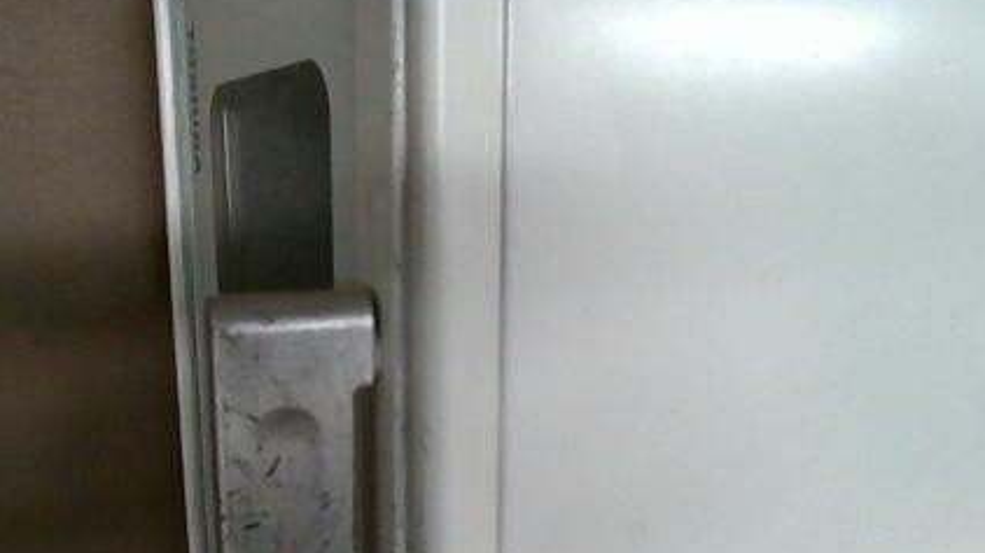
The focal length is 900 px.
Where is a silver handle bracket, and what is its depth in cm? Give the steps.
Pixel: (288, 474)
Edge pixels: (220, 506), (355, 502)
Apparent span = sqrt((355 - 220)^2 + (506 - 502)^2) = 135 px
Actual span ≈ 2.2 cm
Distance = focal length * actual span / apparent span = 900 * 2.2 / 135 = 14.7 cm
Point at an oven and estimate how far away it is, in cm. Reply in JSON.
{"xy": [759, 381], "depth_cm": 16.7}
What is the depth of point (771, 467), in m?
0.173
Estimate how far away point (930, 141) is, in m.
0.175
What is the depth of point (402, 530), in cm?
14.3
